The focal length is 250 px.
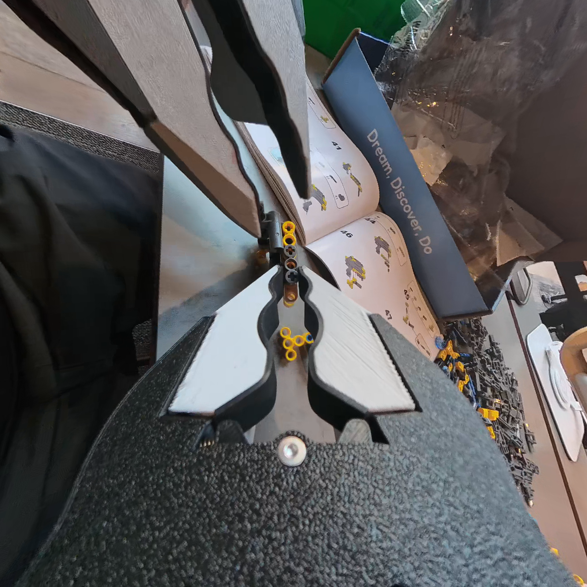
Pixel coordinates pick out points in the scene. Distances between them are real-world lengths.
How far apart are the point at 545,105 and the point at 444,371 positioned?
0.291 meters

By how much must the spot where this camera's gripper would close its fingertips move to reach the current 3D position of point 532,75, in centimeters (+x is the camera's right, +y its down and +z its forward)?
(22.7, -19.2, 8.1)

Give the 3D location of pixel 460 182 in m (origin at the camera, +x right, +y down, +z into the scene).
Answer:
(0.186, -0.123, 0.273)

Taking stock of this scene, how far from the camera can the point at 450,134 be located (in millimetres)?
273

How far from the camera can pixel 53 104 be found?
0.730 meters

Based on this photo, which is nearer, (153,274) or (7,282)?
(7,282)

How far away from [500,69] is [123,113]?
1.059 metres

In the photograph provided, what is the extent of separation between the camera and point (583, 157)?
0.241 meters

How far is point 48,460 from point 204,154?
0.224 meters

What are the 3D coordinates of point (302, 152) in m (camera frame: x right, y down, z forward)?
(0.004, -0.069, 0.120)

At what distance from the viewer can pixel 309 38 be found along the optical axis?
0.971 feet

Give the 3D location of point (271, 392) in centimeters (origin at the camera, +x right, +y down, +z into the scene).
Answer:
(-0.7, 3.0, 7.4)

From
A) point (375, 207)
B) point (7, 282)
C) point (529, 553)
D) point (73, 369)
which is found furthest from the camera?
point (375, 207)

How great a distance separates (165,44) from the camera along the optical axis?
0.249 feet

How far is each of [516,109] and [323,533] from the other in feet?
1.286

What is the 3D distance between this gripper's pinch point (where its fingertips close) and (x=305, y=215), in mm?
78

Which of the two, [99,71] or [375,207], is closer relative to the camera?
[99,71]

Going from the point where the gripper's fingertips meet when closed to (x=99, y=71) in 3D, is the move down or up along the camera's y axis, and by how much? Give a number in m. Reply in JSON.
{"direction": "up", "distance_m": 0.049}

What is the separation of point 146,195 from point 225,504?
0.980ft

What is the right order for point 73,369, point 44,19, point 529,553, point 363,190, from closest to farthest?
point 529,553
point 44,19
point 73,369
point 363,190

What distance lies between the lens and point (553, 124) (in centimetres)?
25.0

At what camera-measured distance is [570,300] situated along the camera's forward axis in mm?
1381

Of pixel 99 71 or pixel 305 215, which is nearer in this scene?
pixel 99 71

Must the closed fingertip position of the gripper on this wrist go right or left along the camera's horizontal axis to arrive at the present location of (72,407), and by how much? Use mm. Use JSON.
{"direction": "left", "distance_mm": 165}

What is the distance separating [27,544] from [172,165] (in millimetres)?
253

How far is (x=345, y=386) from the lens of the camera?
0.069 m

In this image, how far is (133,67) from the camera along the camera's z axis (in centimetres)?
7.3
